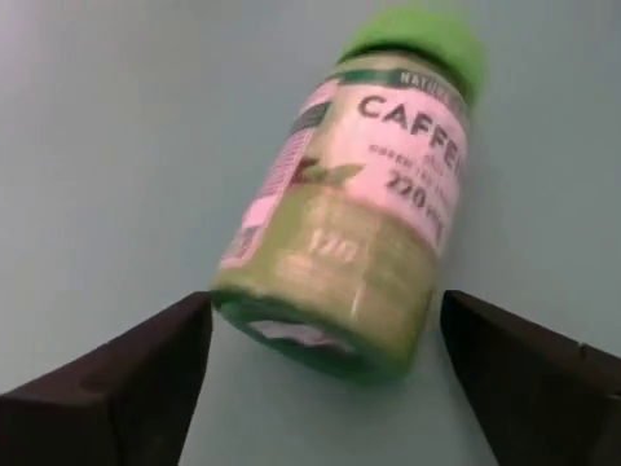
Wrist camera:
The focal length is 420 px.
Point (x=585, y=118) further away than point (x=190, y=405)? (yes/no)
Yes.
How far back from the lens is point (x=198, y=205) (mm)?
161 millimetres.
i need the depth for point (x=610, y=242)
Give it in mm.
128 millimetres.
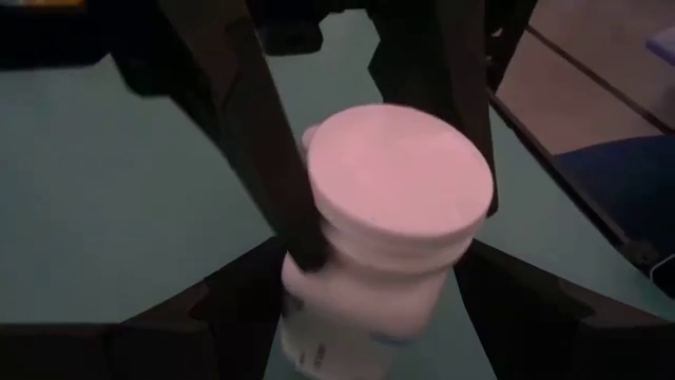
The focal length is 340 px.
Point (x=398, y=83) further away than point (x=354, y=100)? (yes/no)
No.
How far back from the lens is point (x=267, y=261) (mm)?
86 millimetres.
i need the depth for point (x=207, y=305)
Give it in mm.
63 millimetres.
